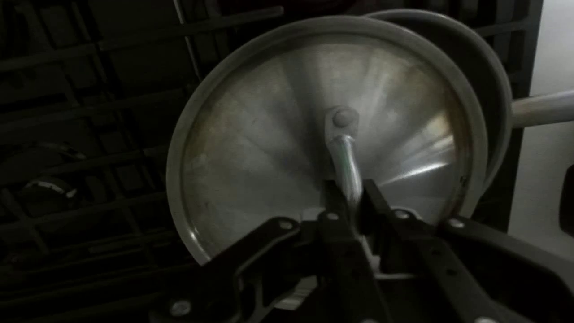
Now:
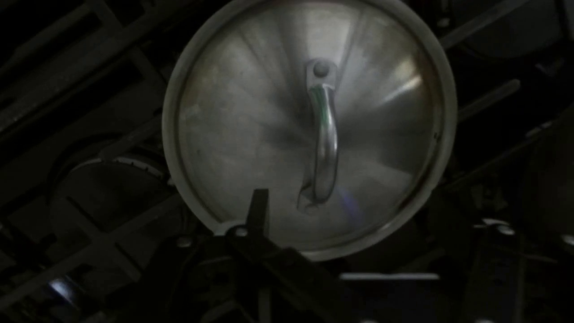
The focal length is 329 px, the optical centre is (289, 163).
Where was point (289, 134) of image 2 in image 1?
moved
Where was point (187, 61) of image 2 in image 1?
moved
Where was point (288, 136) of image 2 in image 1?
moved
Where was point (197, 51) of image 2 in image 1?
moved
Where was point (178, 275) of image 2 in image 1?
on the gripper
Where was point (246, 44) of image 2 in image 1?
moved
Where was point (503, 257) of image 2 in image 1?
on the gripper
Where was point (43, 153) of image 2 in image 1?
out of view
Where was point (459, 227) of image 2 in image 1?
on the gripper
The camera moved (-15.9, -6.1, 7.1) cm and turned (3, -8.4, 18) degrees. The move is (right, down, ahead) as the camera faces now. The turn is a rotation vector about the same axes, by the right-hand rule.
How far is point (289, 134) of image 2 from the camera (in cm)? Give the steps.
In image 1: it moved, so can't triangulate
Estimated depth ≈ 18.7 cm
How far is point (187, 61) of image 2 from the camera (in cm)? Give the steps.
In image 1: it moved, so can't triangulate
Estimated depth ≈ 17.3 cm
